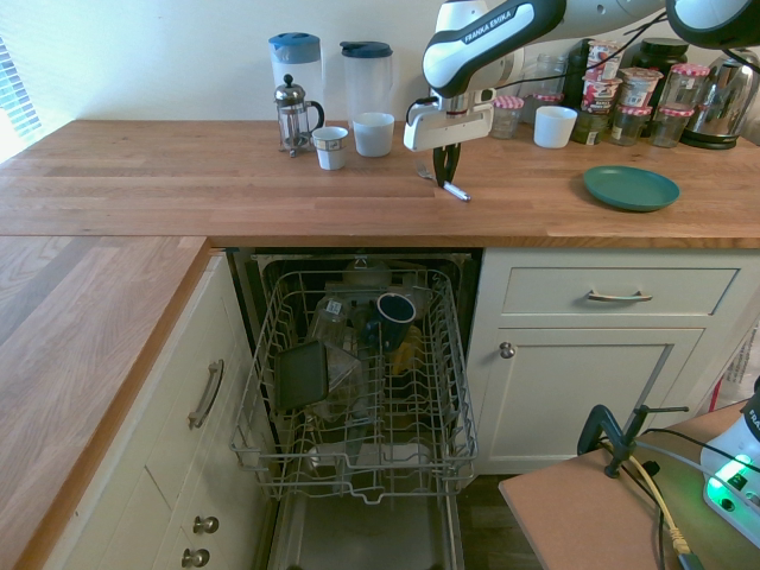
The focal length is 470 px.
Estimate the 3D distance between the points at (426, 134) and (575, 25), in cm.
34.8
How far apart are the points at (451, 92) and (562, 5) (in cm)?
20.2
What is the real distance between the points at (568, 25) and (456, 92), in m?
0.190
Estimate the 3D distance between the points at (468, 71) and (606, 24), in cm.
19.1
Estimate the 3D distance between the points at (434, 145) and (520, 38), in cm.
31.6
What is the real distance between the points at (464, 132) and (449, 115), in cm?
6.4
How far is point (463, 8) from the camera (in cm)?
78.7
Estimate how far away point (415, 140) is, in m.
0.902
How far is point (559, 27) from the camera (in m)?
0.607
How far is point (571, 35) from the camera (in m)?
0.621
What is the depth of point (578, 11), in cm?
58.8
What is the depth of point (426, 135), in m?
0.911
